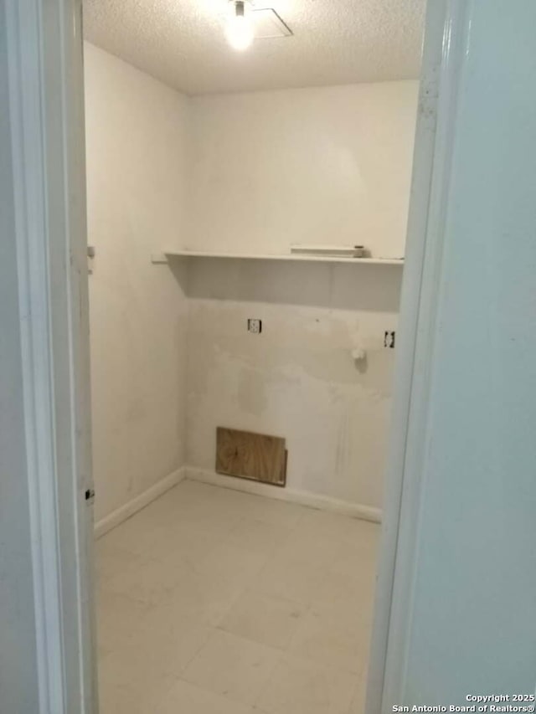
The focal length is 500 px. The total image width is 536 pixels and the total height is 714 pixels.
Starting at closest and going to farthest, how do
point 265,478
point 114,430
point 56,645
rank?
point 56,645, point 114,430, point 265,478

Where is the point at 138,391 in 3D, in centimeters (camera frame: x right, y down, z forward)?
(-78, 21, 298)

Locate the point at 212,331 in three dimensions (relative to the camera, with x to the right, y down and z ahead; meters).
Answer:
(-0.37, -0.17, 3.34)

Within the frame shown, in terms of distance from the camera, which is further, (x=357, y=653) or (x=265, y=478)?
(x=265, y=478)

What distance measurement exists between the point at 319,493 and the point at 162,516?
1.00 m

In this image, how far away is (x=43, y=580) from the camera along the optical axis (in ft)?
3.84

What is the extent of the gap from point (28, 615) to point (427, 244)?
1.24 meters

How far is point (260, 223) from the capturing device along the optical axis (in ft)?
10.1

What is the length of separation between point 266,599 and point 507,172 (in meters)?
2.19

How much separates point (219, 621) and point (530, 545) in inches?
71.1

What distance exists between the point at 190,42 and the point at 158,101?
67cm

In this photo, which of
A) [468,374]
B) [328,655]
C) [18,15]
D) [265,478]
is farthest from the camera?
[265,478]

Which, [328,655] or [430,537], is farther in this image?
[328,655]

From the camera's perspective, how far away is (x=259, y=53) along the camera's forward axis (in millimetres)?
2363

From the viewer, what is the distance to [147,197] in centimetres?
286

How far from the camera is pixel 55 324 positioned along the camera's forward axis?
1055 millimetres

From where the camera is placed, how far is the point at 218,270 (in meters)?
3.26

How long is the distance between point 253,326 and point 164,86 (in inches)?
59.0

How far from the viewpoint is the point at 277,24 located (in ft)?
6.61

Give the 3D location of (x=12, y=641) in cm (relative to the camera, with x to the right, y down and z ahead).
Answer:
(-64, 72, 125)

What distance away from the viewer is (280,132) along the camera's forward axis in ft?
9.64

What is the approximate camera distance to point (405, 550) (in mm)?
813

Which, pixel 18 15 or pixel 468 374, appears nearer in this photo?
pixel 468 374
